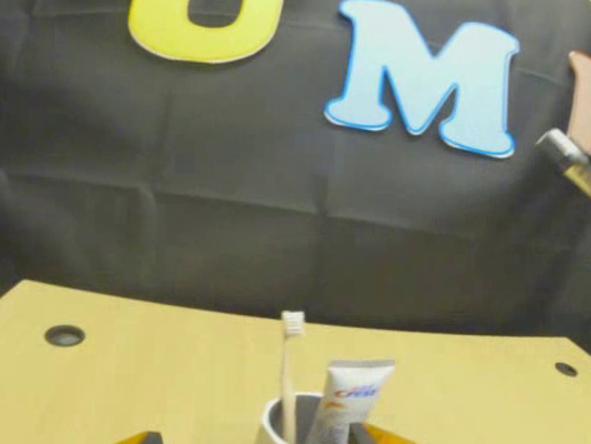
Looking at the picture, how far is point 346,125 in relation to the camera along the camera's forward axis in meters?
0.776

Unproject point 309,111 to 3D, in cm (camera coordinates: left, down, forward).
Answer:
(-3.0, -24.8, 76.6)

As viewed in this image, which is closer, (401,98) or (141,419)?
(141,419)

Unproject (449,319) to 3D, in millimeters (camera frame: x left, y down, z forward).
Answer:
(-357, 244, 845)

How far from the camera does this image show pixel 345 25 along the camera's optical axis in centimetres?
74.6

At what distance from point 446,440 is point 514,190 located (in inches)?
24.78

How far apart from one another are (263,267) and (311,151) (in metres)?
0.279

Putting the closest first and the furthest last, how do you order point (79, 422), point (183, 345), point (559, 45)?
point (79, 422), point (183, 345), point (559, 45)

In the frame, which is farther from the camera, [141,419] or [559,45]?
[559,45]

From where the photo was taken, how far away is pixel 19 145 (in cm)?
71.8

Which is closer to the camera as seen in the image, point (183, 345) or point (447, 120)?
point (183, 345)

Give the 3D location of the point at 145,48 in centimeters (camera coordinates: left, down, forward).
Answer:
(29.7, -41.7, 71.8)

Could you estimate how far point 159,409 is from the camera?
0.406 m

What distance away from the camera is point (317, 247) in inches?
31.60

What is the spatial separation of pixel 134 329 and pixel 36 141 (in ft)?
1.710

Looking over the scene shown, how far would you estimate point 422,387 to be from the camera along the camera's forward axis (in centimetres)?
56.2

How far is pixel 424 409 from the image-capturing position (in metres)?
0.500

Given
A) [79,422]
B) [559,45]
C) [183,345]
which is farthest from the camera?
[559,45]

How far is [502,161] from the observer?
803 mm

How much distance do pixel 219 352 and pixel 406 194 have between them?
50.5 centimetres

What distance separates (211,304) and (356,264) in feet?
1.038

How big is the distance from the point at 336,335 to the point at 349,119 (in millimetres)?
474

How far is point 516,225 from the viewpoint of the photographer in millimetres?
821
